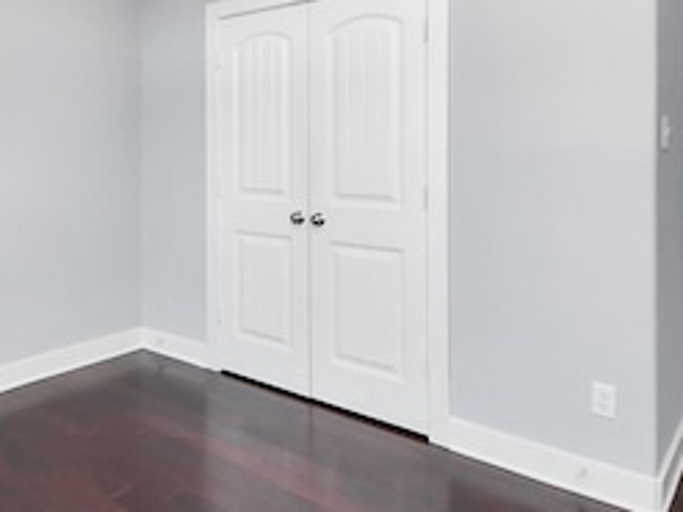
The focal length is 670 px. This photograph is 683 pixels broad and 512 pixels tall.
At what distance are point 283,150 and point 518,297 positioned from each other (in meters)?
1.30

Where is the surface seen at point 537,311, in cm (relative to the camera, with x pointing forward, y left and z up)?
(281, -69, -17)

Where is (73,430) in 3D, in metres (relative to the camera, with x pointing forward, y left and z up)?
(2.92, 1.21, -0.76)

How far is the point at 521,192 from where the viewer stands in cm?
277

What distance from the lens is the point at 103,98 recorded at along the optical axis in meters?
3.64

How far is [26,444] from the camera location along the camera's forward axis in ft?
9.09

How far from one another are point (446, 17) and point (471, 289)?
3.67 feet

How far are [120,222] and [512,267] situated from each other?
222 centimetres

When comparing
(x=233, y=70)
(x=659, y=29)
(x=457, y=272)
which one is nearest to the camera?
(x=659, y=29)

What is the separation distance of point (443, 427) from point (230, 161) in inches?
64.6

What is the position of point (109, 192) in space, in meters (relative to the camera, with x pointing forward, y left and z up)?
(3.75, 1.39, 0.38)

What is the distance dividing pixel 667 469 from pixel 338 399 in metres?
1.28

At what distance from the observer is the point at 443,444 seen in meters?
3.08

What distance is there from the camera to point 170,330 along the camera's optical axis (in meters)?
3.97

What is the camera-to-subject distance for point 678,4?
9.43 feet

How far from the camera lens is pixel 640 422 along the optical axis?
2683 millimetres

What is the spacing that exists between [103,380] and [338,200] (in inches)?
62.0

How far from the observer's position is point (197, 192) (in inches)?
147

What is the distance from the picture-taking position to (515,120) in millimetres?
2736

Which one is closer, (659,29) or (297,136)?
(659,29)

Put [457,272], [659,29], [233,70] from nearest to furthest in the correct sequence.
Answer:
[659,29], [457,272], [233,70]

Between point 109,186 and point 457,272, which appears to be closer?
point 457,272
